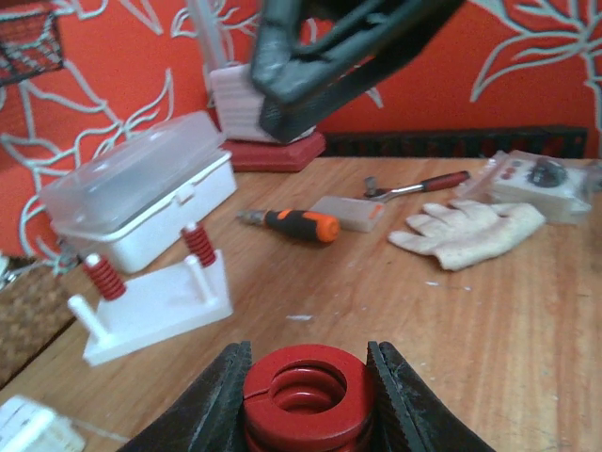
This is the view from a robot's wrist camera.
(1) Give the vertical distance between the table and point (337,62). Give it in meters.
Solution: 0.256
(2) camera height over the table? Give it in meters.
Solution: 0.272
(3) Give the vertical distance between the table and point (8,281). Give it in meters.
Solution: 0.092
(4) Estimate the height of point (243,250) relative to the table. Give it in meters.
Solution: 0.000
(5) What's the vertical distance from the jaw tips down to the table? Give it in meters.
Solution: 0.193
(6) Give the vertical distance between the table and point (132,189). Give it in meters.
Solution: 0.106
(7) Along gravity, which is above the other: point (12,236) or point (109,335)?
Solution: point (12,236)
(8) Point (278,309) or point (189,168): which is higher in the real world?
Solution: point (189,168)
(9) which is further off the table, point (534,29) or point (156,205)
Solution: point (534,29)
